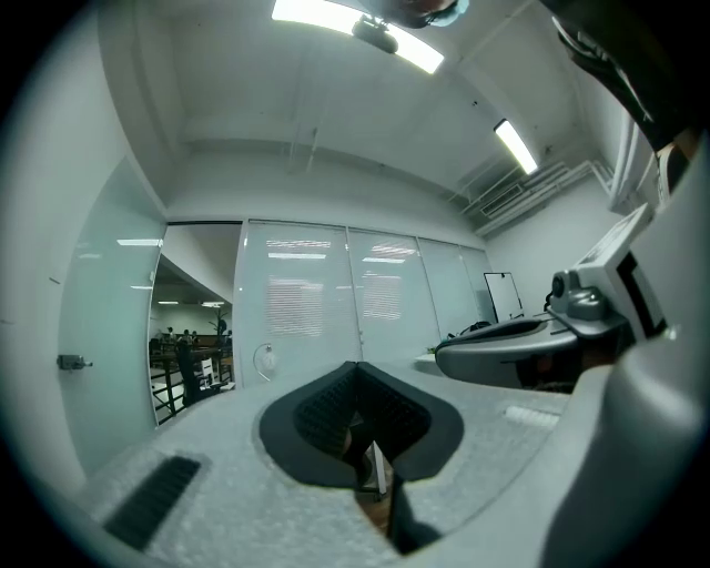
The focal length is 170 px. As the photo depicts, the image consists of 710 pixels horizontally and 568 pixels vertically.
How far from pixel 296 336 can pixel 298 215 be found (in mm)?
1221

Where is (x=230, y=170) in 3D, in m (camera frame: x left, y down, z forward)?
(1.498, -1.345, 1.498)

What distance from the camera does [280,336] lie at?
1.320m

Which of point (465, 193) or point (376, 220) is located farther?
point (465, 193)

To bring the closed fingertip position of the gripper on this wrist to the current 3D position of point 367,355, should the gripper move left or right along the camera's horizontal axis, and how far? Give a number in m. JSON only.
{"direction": "right", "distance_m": 0.104}

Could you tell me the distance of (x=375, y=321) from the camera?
1.615 metres

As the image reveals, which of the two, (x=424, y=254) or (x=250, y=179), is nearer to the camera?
(x=250, y=179)

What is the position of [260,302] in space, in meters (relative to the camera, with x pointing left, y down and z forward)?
(0.834, 0.172, 1.343)

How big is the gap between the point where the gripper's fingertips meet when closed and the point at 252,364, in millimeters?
1513

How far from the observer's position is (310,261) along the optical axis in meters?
1.589

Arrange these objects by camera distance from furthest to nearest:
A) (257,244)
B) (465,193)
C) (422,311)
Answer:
1. (465,193)
2. (422,311)
3. (257,244)

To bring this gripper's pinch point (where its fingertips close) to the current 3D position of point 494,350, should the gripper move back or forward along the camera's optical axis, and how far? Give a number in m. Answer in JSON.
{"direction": "back", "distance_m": 0.028}

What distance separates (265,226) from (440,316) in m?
2.228

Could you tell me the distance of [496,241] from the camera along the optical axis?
105.75 inches

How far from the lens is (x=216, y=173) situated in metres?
1.426

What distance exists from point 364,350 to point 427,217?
211.9 cm

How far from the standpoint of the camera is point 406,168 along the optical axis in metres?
2.113

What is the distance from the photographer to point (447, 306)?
2007mm

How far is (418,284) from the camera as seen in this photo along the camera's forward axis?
193.5 centimetres

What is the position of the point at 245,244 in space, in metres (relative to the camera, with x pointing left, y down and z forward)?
(1.052, -0.365, 1.418)

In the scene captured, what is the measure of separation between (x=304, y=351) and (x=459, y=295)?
2.121 metres

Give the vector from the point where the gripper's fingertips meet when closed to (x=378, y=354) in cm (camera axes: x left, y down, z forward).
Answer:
(-21.3, 63.7, 141.7)

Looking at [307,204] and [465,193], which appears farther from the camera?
[465,193]

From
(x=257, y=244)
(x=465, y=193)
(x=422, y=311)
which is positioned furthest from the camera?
(x=465, y=193)

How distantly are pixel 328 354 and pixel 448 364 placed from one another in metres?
1.449

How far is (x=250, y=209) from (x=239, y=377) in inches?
63.24

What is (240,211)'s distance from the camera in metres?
1.450
